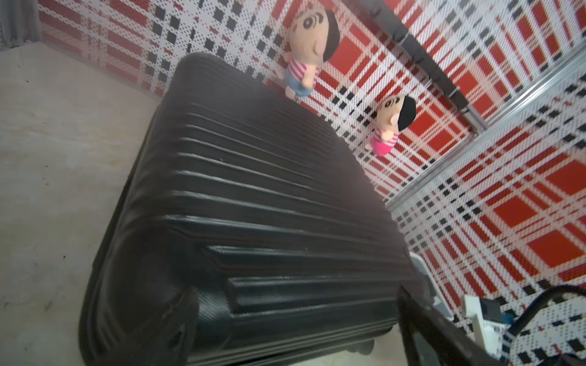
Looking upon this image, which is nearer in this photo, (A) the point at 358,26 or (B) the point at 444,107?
(A) the point at 358,26

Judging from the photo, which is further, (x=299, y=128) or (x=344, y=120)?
(x=344, y=120)

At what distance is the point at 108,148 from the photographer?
379mm

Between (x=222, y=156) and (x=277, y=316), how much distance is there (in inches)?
5.35

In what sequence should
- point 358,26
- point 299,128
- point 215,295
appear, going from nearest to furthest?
point 215,295, point 299,128, point 358,26

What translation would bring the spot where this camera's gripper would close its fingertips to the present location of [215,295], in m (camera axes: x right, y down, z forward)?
(-0.048, 0.014, 0.029)

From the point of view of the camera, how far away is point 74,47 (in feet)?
1.567

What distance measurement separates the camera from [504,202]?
612 mm

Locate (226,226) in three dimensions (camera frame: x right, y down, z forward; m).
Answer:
(-0.052, 0.032, 0.154)

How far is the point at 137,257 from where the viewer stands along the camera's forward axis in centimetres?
11.9

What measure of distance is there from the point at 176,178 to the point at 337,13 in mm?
533

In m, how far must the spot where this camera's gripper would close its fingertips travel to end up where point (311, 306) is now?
0.077

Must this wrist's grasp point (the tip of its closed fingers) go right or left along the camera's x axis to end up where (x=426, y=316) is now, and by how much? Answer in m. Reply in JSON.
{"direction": "right", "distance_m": 0.046}

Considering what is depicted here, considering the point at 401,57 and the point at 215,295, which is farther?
the point at 401,57

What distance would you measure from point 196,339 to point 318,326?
0.299 feet

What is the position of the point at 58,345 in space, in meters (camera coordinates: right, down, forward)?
(-0.239, 0.155, 0.206)

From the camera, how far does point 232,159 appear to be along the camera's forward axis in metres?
0.205

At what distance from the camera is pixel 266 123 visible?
29.6 cm

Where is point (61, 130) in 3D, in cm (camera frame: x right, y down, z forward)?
(-40.5, -8.2, 35.4)

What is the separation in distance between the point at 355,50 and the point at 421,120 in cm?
33.4

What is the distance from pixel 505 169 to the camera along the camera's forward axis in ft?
2.072

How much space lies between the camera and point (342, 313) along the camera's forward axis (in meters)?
0.179

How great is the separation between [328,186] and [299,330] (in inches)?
6.62

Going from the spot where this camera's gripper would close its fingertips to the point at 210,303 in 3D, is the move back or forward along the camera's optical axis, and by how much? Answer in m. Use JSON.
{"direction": "forward", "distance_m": 0.026}

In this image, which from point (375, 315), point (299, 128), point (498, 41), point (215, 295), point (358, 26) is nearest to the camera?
point (215, 295)

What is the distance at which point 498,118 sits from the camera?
2.220 ft

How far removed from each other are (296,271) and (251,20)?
21.38 inches
